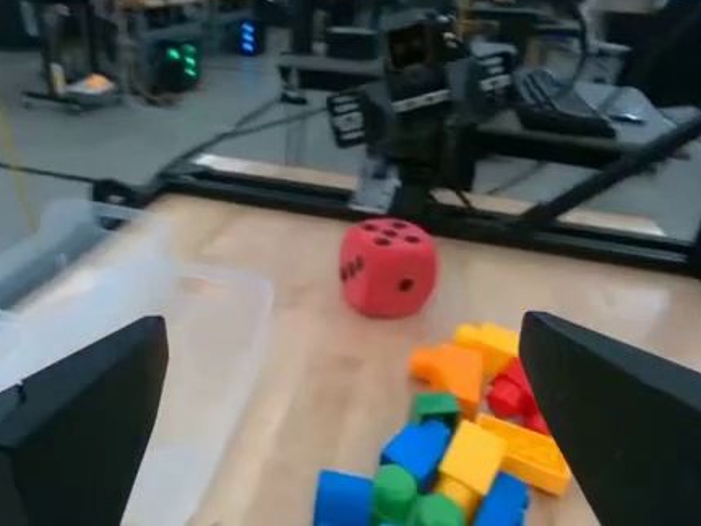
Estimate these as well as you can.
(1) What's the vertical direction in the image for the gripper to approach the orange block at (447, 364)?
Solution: down
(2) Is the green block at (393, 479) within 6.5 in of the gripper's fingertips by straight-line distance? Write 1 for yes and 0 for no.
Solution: 0
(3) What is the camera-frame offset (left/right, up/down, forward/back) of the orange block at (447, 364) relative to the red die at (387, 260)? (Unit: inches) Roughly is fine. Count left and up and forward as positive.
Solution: (-1, -3, -3)
